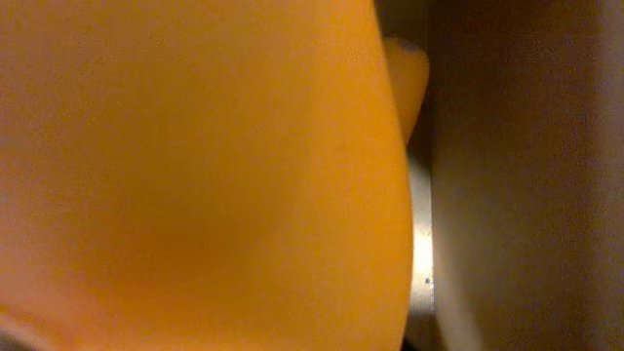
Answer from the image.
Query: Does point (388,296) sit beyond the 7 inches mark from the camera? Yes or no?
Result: no
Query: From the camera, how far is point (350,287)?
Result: approximately 2.5 inches
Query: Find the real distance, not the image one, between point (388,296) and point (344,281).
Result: approximately 0.5 inches
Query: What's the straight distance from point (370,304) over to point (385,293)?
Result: approximately 0.2 inches
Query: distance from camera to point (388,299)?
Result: approximately 2.7 inches
